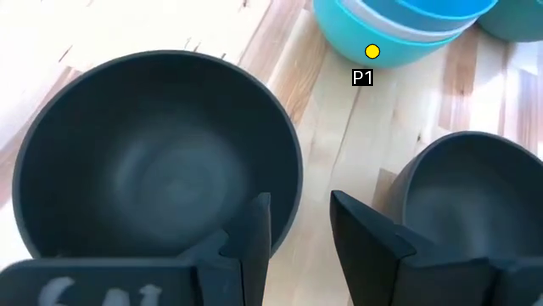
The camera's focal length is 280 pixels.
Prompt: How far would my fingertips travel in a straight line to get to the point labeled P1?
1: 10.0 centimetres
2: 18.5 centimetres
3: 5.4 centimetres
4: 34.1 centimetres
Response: 2

